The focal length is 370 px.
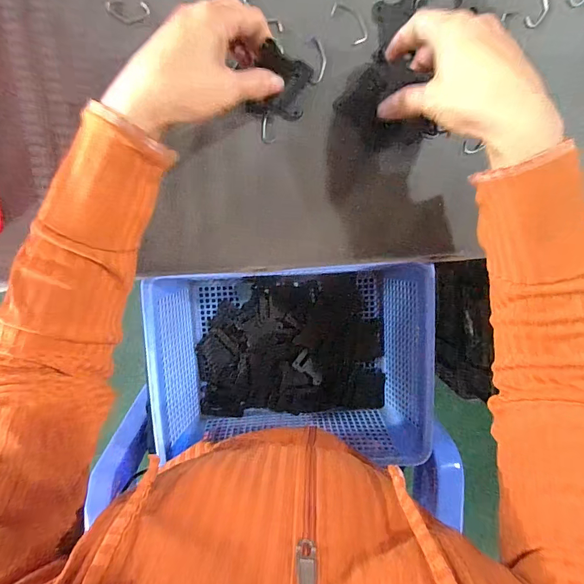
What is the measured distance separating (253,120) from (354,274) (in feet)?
0.776

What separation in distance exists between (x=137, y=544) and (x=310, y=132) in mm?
320

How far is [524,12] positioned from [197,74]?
0.298 meters

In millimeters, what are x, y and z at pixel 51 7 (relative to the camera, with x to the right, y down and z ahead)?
(-199, -236, 307)

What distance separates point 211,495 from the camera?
0.234 metres

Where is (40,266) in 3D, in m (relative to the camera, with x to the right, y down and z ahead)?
(-0.162, -0.017, 0.239)

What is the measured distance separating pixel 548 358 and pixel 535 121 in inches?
6.23

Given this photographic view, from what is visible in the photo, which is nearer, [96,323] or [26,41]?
[96,323]

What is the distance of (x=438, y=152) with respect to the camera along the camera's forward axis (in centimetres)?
33.6

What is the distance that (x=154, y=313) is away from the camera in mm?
380

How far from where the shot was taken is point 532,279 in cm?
25.1

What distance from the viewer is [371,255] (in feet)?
1.167

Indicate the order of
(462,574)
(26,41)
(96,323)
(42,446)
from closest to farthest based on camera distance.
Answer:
(462,574) < (42,446) < (96,323) < (26,41)

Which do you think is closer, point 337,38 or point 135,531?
point 135,531

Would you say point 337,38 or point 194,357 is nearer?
point 337,38

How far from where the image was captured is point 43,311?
0.796ft

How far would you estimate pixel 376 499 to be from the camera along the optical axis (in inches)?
9.77

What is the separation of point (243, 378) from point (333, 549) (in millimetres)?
298

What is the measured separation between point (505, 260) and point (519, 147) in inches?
3.03

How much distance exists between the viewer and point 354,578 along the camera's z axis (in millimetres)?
187

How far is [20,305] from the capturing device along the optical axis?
24.0 cm

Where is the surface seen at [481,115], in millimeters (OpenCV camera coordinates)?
(122, -113, 238)

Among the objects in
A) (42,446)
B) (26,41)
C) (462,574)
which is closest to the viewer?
(462,574)
